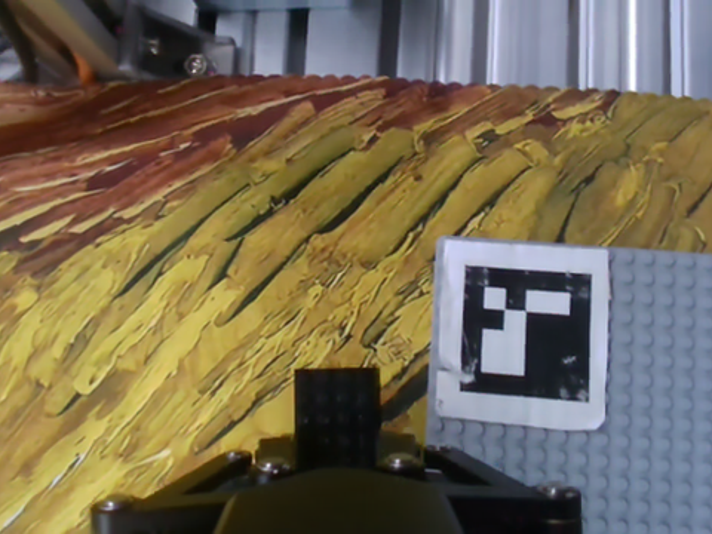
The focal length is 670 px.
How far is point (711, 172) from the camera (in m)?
0.27
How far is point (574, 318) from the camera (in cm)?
26.4
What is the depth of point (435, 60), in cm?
28.5
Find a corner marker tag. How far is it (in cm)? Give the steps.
Position in the image: (519, 301)
Opposite edges: (516, 422), (525, 242)
Apparent size = √((525 - 516)² + (422 - 242)²) = 180 px
Physical size ≈ 7.1 cm
Distance = focal length × physical size / apparent size = 670 × 7.1 / 180 = 26.4 cm
